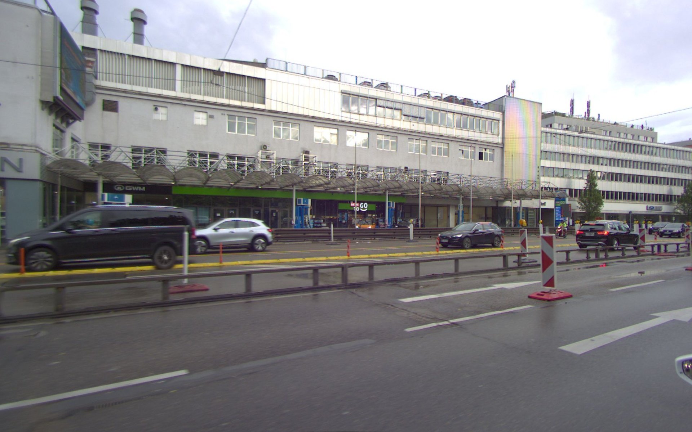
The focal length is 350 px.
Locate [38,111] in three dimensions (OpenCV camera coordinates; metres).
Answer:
(-19.12, -6.33, 21.88)

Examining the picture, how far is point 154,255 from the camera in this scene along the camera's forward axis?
12.0m

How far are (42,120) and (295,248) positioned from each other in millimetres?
19050

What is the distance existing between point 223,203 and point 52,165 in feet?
47.6

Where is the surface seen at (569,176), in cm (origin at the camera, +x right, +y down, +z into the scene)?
(4073, -753, 6549)

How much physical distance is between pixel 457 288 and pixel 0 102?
26879 mm

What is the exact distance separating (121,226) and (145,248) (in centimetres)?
98

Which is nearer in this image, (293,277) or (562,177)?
(293,277)

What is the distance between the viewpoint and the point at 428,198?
46773 mm

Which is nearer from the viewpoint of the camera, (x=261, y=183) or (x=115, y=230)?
(x=115, y=230)

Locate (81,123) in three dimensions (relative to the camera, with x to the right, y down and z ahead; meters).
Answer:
(-23.19, -7.91, 30.77)

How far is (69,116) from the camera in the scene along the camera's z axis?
26.7m

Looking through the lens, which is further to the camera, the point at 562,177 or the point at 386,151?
the point at 562,177

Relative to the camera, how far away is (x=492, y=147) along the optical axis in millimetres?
51914

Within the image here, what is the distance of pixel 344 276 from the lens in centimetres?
828

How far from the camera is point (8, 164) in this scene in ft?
67.2

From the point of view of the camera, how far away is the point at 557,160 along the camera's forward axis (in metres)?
64.6

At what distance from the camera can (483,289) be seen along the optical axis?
7.65m

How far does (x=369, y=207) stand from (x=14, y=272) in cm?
3562

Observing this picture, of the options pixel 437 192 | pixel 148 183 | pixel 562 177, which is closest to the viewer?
pixel 148 183

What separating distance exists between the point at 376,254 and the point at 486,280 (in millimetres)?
6808

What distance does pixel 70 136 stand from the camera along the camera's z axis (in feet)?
91.4

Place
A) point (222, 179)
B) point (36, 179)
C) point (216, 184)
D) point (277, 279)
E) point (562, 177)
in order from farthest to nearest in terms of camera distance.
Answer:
point (562, 177)
point (216, 184)
point (222, 179)
point (36, 179)
point (277, 279)
